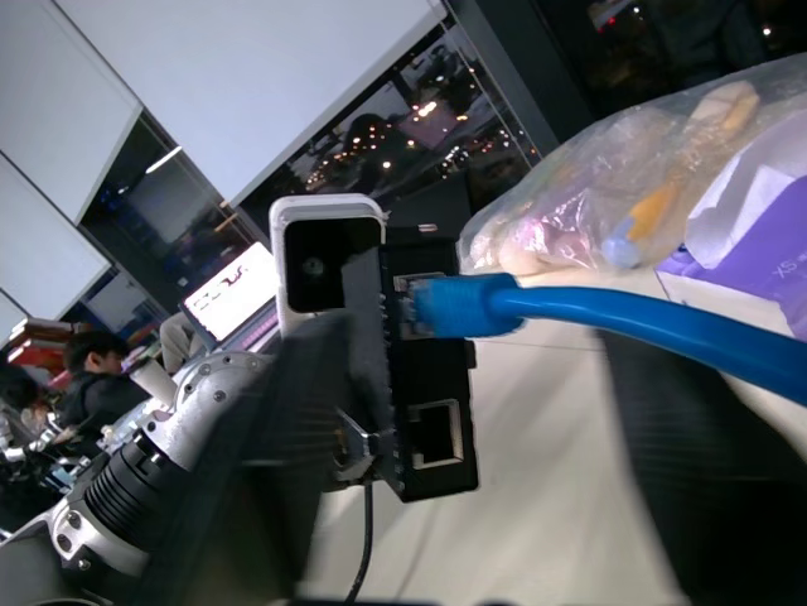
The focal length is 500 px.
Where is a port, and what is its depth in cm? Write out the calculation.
Pixel: (435, 429)
Edge pixels: (432, 402), (438, 465)
Apparent size = sqrt((438 - 432)^2 + (465 - 402)^2) = 63 px
Real size: about 1.7 cm
Depth = focal length * real size / apparent size = 500 * 1.7 / 63 = 13.5 cm
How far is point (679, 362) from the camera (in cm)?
7.4
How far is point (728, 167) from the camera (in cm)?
29.8
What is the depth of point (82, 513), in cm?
23.9
